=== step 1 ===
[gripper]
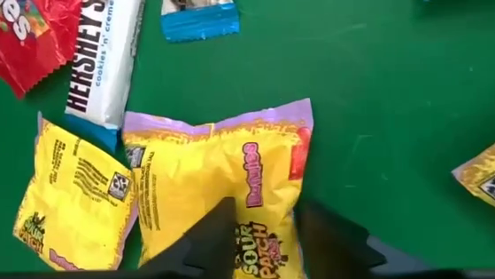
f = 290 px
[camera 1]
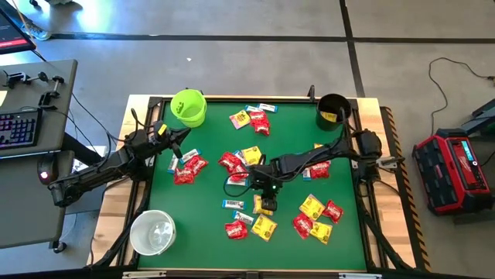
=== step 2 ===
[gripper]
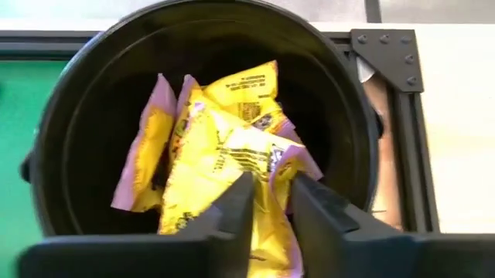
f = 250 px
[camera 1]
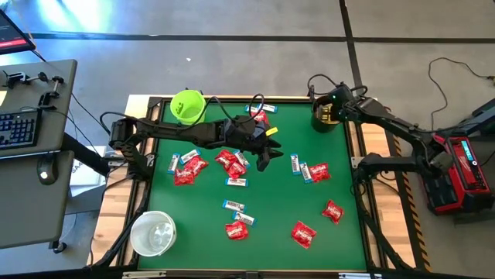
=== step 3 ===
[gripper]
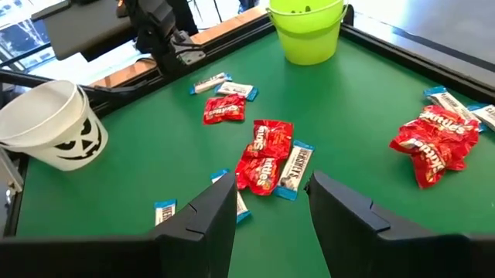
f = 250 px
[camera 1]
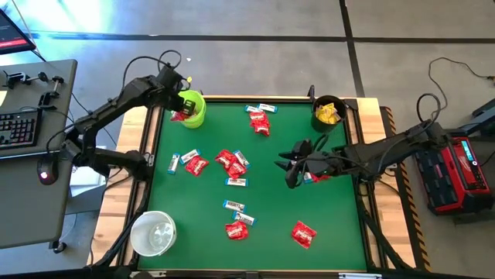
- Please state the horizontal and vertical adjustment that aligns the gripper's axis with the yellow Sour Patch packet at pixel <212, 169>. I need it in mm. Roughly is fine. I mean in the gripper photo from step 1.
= 21 to the left / 18 up
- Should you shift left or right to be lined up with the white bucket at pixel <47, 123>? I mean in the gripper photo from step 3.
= left
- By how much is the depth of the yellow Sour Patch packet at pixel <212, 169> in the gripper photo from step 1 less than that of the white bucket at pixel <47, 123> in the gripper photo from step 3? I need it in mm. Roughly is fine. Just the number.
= 287
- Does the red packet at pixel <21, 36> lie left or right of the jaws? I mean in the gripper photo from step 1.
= left
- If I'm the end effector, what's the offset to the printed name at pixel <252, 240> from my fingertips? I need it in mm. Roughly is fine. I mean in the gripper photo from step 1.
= 8 to the left / 6 down / 10 back
